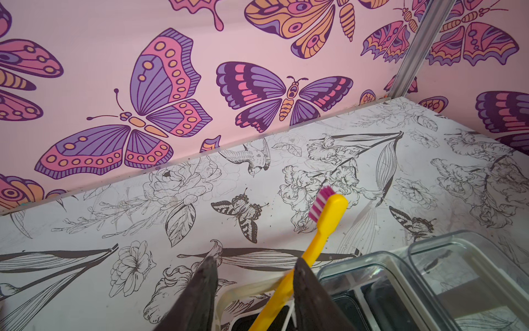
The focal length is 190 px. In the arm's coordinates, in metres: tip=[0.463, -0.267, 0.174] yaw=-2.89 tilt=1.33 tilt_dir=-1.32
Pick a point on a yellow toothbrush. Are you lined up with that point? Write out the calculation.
Yellow toothbrush: pixel (321, 229)
Where the gripper would land if lowered straight down: below the image
Gap right in the image ≈ 0.037 m
Gap up in the image ≈ 0.017 m
Image right, in the arm's axes = (cos(yaw), sin(yaw)) = (cos(-2.89), sin(-2.89)) = (-0.969, -0.249)
Image up, in the arm's axes = (-sin(yaw), cos(yaw)) = (0.249, -0.969)
Move = gap right × image right + gap up × image up = 0.037 × (-0.969, -0.249) + 0.017 × (0.249, -0.969) = (-0.032, -0.026) m
New position = tip + move = (0.463, -0.267) + (-0.032, -0.026) = (0.431, -0.293) m
Distance to move = √((-0.032)² + (-0.026)²) = 0.041 m
Lined up (within 0.02 m)? 0.041 ≥ 0.02, so no
